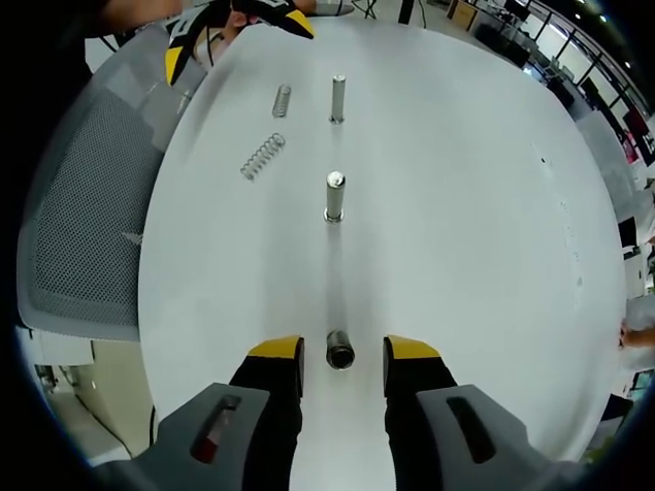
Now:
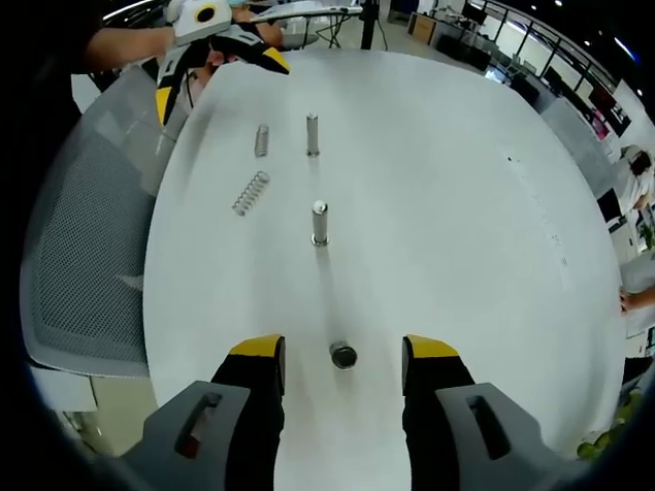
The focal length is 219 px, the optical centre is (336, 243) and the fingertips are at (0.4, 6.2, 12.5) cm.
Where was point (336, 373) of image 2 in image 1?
[332, 368]
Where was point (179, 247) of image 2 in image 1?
[182, 207]
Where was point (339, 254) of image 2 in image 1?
[353, 231]
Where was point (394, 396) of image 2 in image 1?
[380, 397]
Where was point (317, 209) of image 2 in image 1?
[332, 182]
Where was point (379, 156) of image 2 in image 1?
[408, 132]
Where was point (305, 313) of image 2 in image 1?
[310, 293]
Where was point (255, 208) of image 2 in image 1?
[266, 172]
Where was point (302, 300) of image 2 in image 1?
[308, 279]
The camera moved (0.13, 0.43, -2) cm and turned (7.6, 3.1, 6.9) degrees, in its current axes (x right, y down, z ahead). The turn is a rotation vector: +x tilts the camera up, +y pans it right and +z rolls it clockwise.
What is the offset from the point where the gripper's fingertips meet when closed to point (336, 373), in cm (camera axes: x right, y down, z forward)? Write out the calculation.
Same point in image 1: (332, 368)
Lens distortion: too large to triangulate
Depth by eye ≈ 15.8 cm
Right of the camera ≈ 0.0 cm
Down from the camera ≈ 10.8 cm
Offset = (right, down, depth) − fingertips = (0.0, 10.8, 15.8) − (0.4, 6.2, 12.5) = (-0.4, 4.6, 3.3) cm
Between the fingers? no
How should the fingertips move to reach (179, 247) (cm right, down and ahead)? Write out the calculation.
Same point in image 1: (182, 207)
Lens distortion: large, but it has little effect on this depth
With the camera's turn undone = (182, 207) rotated by (-7.6, -3.1, -6.9) degrees = (163, 255)
Shift in x = 163 − 179 = -16 px
Pixels from centre = 163 − 336 = -173 px
Depth = (focal length × move right − pixels from centre × move ahead) / shift = (219 × 0.13 − (-173) × (-2)) / (-16) = (28.47 − 346) / (-16) = -317.53 / (-16) = 19.8 cm
Right of the camera ≈ -17.3 cm
Down from the camera ≈ 0.4 cm
Offset = (right, down, depth) − fingertips = (-17.3, 0.4, 19.8) − (0.4, 6.2, 12.5) = (-17.7, -5.8, 7.3) cm
Between the fingers? no
